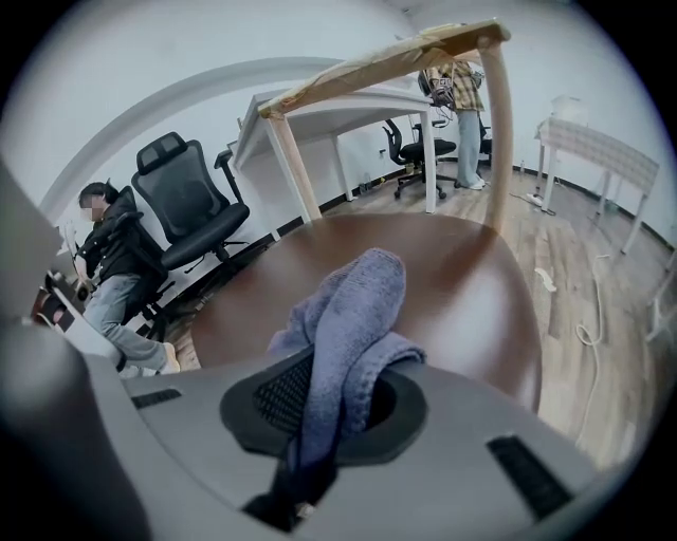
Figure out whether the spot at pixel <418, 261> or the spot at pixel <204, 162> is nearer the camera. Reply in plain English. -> Looks like the spot at pixel <418, 261>.
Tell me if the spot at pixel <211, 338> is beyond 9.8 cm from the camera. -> Yep.
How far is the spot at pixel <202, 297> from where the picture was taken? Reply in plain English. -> It's roughly 97.1 cm from the lens.
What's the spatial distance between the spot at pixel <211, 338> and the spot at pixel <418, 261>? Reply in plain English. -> That's roughly 25.7 cm.
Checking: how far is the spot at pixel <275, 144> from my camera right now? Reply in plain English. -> Around 36.7 cm.
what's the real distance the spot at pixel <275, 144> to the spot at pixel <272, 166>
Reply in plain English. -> Somewhere around 98.2 cm.
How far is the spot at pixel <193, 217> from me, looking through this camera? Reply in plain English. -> Estimated at 84.6 cm.
